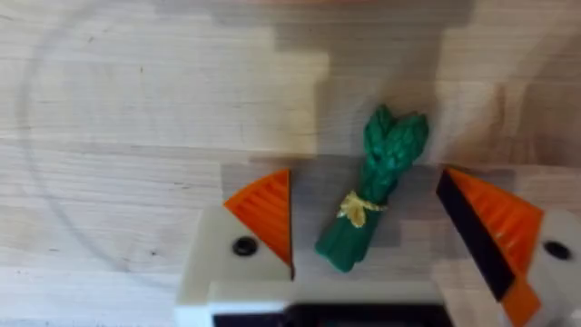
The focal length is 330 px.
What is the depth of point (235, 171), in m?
0.204
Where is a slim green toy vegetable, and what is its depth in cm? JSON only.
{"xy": [396, 136], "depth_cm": 16.6}
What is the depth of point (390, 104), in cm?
18.8
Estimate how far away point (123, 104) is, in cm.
19.2
